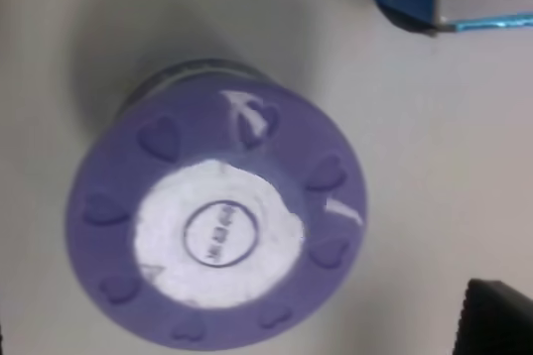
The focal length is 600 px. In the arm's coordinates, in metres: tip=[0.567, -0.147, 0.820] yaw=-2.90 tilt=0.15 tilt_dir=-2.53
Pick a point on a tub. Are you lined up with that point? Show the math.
Tub: at (217, 234)
Where the gripper would land: (215, 263)
Error right in the picture ≈ 0.001 m
Error up in the picture ≈ 0.007 m
Picture right, in the arm's axes = (cos(yaw), sin(yaw)) = (cos(-2.90), sin(-2.90)) = (-0.971, -0.239)
Picture up, in the arm's axes = (-sin(yaw), cos(yaw)) = (0.239, -0.971)
Move = error right · picture right + error up · picture up = 0.001 · (-0.971, -0.239) + 0.007 · (0.239, -0.971) = (0.001, -0.007) m
Goal = tip + move = (0.567, -0.147) + (0.001, -0.007) = (0.568, -0.154) m
Distance to move = √(0.001² + (-0.007)²) = 0.007 m
Lined up (within 0.02 m)? 0.007 < 0.02, so yes
